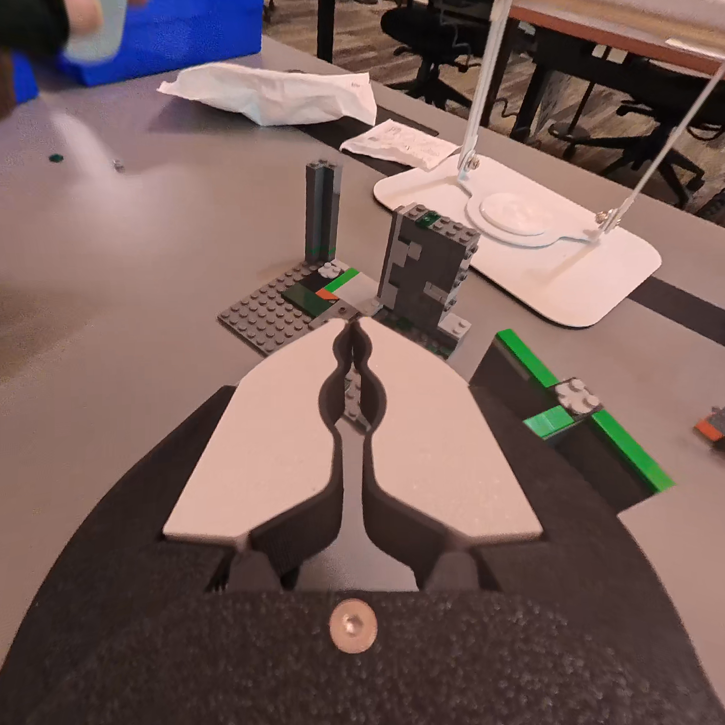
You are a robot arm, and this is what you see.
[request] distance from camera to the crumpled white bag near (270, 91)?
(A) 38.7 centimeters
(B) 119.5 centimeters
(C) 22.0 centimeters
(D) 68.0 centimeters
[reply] A
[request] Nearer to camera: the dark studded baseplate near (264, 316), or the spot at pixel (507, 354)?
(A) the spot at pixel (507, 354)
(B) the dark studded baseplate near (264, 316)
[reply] A
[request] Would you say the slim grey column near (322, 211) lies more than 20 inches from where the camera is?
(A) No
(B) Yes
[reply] A
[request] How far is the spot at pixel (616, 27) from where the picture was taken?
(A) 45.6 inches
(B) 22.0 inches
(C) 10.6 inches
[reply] A
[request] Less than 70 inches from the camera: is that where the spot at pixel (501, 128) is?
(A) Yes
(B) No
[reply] B
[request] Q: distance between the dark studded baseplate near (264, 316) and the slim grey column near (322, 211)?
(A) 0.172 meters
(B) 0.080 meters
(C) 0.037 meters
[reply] B
